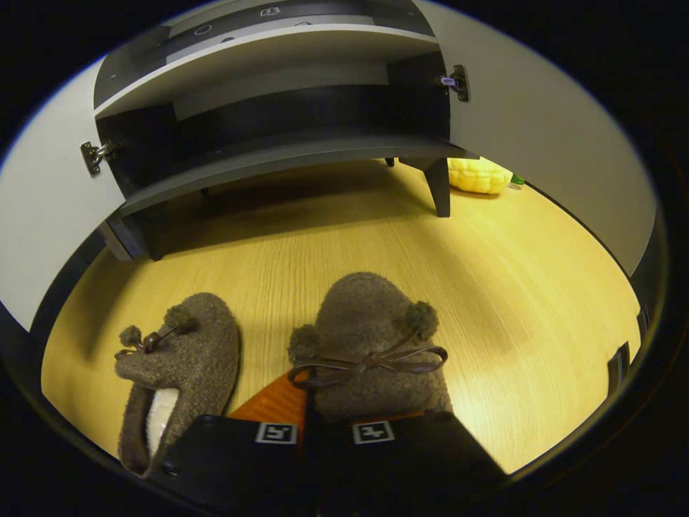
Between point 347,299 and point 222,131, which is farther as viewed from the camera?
point 222,131

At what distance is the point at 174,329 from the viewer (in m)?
0.131

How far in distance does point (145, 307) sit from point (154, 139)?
1.174 feet

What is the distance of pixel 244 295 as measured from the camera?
239mm

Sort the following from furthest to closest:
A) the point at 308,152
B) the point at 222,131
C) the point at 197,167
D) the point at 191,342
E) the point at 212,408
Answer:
1. the point at 222,131
2. the point at 197,167
3. the point at 308,152
4. the point at 191,342
5. the point at 212,408

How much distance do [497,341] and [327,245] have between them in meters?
0.236

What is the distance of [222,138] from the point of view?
41.4 centimetres

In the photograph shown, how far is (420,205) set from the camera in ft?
1.196

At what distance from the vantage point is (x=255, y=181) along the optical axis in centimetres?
51.9

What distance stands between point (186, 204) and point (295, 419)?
0.606m

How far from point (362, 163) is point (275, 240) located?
1.235ft

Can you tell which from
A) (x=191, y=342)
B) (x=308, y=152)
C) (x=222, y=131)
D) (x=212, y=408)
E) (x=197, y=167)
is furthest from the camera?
(x=222, y=131)

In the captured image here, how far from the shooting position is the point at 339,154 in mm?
234

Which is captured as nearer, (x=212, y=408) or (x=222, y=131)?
(x=212, y=408)

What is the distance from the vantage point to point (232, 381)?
14.3 centimetres

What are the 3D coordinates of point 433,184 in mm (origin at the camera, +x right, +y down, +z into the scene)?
(134, -124, 306)

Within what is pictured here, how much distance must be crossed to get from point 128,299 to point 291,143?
379 millimetres

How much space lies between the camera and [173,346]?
122 mm

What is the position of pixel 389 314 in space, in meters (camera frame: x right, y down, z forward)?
(0.030, 0.040, 0.143)

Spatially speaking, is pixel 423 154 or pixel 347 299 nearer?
pixel 347 299

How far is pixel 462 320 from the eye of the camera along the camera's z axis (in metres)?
0.194

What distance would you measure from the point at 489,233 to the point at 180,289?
0.451m

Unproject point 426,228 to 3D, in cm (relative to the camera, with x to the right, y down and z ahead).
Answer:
(11.7, -4.8, 31.1)
